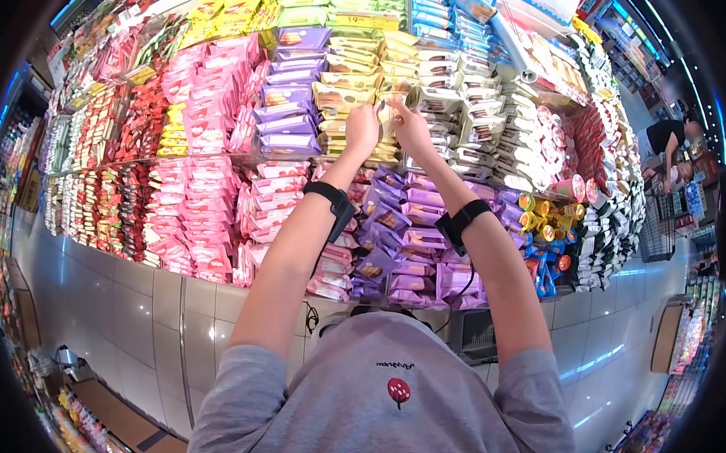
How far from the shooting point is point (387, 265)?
1.635 ft

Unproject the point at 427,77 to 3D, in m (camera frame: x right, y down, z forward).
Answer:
(0.139, -0.318, 0.441)

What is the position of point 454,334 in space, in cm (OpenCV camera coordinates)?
(56.3, 66.3, 132.9)

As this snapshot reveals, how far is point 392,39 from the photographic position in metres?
0.401

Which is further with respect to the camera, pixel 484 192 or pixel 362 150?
pixel 484 192

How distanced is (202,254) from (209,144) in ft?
0.809

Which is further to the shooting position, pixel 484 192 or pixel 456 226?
pixel 484 192

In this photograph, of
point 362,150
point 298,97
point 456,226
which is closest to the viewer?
point 456,226

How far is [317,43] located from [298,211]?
355 mm

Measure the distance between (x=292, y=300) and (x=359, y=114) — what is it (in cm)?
31.3

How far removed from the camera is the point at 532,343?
0.637 feet

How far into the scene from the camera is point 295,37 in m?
0.383

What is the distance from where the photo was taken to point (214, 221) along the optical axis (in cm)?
46.3

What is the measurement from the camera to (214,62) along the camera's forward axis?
39.4 cm

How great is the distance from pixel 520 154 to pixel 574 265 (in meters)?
0.407

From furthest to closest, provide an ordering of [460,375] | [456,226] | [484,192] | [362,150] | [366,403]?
[484,192]
[362,150]
[456,226]
[460,375]
[366,403]

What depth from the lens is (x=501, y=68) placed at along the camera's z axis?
0.421 m

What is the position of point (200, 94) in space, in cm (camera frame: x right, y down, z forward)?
(-34.6, -28.2, 38.3)

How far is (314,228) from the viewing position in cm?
30.3

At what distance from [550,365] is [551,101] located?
0.773 meters

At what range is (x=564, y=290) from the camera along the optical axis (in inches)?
22.12

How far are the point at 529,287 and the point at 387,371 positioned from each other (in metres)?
0.182

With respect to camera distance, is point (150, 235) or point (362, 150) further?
point (150, 235)
